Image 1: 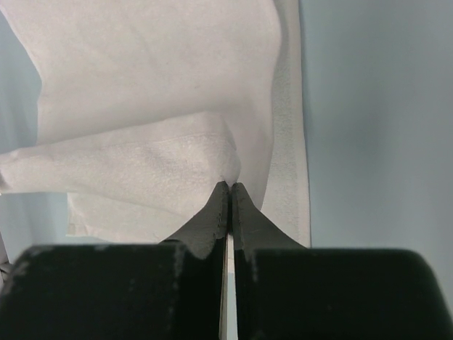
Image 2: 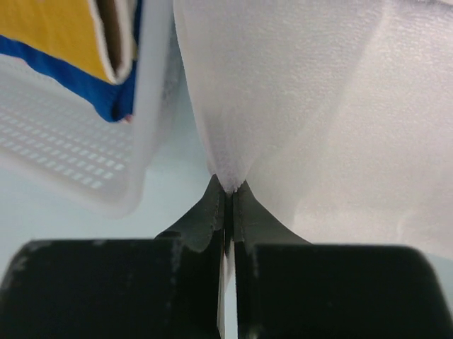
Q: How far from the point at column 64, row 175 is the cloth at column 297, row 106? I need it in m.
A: about 0.216 m
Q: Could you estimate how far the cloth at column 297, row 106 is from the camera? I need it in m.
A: about 0.197 m
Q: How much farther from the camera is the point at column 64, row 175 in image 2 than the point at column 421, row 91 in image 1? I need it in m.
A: 0.097 m
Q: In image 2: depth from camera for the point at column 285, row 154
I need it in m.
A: about 0.207 m
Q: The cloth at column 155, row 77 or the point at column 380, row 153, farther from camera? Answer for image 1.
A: the cloth at column 155, row 77
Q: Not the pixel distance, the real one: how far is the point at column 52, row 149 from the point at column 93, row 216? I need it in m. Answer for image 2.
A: about 0.148 m
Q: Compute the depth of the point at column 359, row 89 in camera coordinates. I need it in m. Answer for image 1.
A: about 0.175 m
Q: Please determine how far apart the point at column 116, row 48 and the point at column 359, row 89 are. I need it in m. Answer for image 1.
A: about 0.245 m
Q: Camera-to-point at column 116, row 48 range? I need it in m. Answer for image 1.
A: about 0.298 m
